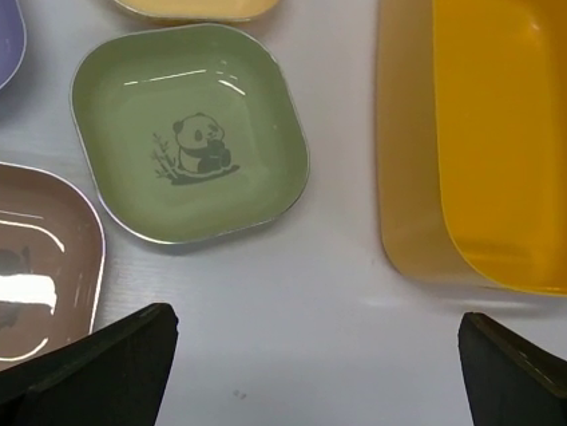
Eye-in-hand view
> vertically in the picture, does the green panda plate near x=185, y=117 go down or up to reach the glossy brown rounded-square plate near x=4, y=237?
down
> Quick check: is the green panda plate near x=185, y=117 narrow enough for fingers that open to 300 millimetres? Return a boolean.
true
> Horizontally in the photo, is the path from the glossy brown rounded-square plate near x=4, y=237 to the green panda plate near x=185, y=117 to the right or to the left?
right
